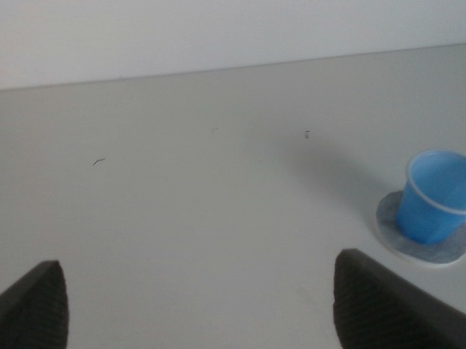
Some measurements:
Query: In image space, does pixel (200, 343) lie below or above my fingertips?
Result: below
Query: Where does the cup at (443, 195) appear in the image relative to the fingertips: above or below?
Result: above
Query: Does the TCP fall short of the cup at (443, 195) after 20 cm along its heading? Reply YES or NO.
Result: YES
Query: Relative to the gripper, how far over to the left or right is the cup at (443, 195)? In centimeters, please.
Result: 22.7 cm right
